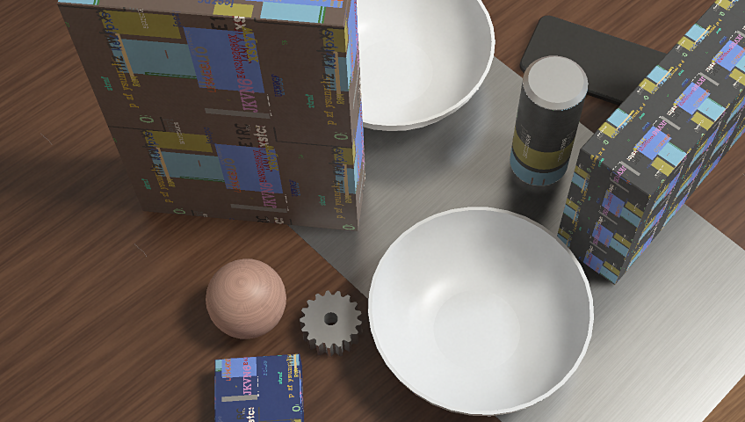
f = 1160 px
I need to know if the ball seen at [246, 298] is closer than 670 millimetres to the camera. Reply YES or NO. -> NO.
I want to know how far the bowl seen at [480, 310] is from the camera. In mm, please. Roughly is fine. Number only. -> 990
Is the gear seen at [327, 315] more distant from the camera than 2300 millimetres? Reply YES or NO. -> NO.
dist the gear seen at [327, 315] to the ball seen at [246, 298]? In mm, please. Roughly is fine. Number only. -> 77
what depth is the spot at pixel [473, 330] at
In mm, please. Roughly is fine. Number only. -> 981
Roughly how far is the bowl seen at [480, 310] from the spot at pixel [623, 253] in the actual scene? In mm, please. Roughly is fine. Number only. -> 130
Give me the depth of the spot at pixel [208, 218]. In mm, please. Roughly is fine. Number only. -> 1042
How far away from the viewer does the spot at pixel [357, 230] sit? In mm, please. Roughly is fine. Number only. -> 1031
